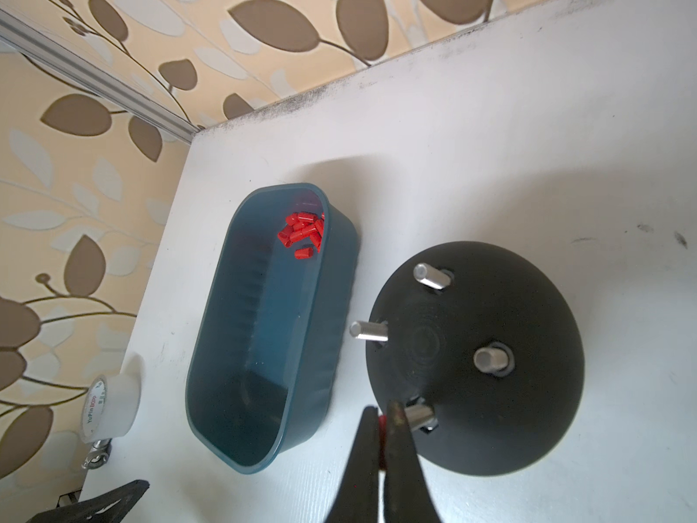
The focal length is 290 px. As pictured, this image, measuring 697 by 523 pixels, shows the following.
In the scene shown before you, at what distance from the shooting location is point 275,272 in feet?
1.292

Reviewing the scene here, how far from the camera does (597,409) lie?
0.558 ft

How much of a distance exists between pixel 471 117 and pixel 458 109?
0.019m

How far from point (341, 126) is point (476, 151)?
0.630ft

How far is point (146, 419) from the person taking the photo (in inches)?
20.26

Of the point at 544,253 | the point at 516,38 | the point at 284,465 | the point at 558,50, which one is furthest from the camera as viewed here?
the point at 284,465

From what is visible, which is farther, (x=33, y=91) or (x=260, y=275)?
(x=33, y=91)

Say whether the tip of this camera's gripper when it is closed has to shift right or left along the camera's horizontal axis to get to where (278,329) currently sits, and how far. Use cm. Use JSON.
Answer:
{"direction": "left", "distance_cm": 9.3}

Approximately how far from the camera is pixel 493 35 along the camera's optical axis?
275 millimetres

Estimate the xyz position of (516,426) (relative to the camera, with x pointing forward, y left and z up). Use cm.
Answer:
(10.8, -6.5, -5.9)

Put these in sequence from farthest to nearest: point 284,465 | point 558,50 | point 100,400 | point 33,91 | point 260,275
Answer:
point 33,91
point 100,400
point 260,275
point 284,465
point 558,50

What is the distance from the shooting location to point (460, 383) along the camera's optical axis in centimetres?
11.5

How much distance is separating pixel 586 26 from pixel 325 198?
260mm

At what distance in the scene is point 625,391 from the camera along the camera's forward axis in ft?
0.536

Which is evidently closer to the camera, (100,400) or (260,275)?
(260,275)

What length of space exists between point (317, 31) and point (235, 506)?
53.7cm

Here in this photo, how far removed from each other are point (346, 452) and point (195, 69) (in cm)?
58.1

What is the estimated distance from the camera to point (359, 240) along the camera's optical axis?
1.053ft

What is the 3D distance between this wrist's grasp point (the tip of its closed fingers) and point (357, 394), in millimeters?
197

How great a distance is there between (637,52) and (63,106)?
33.48 inches

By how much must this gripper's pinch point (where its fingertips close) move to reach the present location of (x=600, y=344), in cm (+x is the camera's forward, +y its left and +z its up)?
(8.0, -15.4, -0.1)

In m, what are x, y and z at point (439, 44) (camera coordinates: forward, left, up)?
(0.316, -0.103, 0.228)

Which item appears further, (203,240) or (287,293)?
(203,240)

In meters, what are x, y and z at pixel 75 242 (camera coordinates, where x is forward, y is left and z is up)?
(0.620, 0.520, 0.035)

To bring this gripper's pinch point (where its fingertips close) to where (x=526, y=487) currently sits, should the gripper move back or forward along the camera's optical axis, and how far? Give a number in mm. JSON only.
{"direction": "forward", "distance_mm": 89}

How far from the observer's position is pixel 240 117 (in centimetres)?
57.3

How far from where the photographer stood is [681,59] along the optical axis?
17.8 cm
